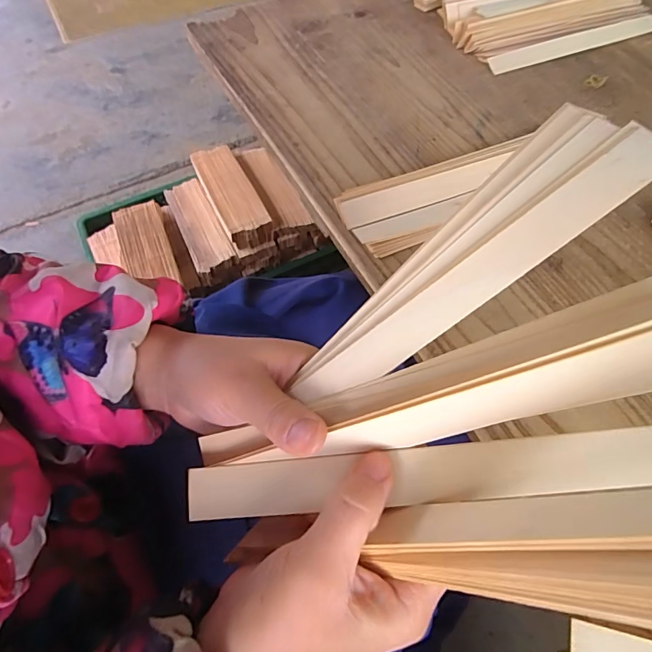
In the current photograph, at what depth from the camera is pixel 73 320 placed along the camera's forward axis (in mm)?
252

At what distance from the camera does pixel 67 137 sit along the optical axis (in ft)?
4.178

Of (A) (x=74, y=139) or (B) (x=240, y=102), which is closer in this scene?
(B) (x=240, y=102)

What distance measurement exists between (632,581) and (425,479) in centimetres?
8.3

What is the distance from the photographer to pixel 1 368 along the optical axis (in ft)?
0.873

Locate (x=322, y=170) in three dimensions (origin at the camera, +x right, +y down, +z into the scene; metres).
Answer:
(-0.001, -0.149, 0.411)

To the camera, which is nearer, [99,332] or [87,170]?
[99,332]

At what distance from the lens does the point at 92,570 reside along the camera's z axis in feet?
0.978

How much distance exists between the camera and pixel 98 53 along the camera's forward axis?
1.464 metres

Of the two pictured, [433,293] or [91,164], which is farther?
[91,164]

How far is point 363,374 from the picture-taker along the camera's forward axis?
21.0 centimetres

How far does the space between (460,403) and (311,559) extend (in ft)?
0.275

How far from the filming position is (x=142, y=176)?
1.164 metres

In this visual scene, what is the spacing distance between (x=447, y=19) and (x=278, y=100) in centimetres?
24.0

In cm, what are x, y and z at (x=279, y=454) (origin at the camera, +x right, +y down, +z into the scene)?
(-2.1, 6.1, 21.1)

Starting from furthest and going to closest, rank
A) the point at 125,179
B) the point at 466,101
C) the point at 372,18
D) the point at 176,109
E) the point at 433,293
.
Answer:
the point at 176,109 > the point at 125,179 > the point at 372,18 > the point at 466,101 > the point at 433,293

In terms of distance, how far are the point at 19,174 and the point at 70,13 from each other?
90.4 cm

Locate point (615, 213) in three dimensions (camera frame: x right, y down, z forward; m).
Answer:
(0.256, -0.099, 0.355)

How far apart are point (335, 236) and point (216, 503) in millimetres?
236

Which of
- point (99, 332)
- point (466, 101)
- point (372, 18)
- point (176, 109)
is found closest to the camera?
point (99, 332)

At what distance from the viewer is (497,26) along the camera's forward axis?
477 mm

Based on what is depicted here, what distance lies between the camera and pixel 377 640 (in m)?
0.169

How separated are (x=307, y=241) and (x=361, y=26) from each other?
1.323 feet
